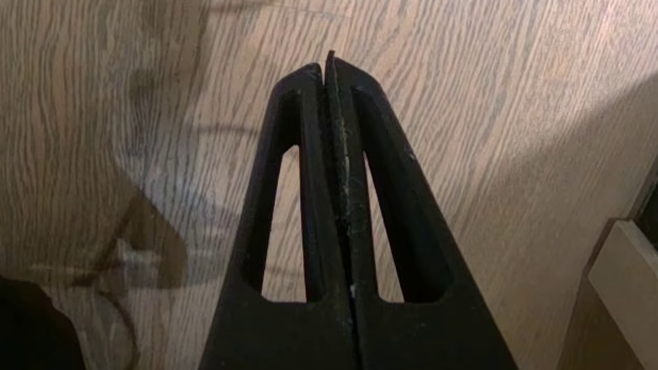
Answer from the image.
Is the spot at pixel 630,70 more distant from the camera than 1000 mm? Answer yes or no. no
From this vantage point, how far off is the spot at pixel 113,130 in mm? No need to be exact. Number only. 484
i need the depth for the spot at pixel 584,39
In mm, please. No need to be exact. Number only. 490
